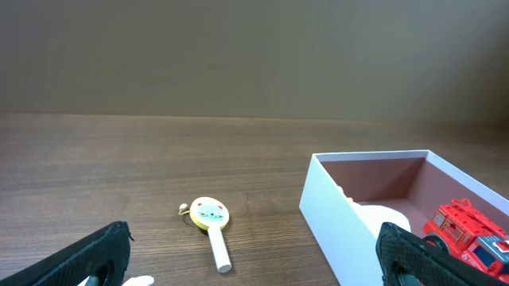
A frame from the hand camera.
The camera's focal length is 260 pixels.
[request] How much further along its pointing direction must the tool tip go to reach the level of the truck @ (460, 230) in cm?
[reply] 14.0
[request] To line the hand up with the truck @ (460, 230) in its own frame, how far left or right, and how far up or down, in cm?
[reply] 22.6 right, then 13.8 down
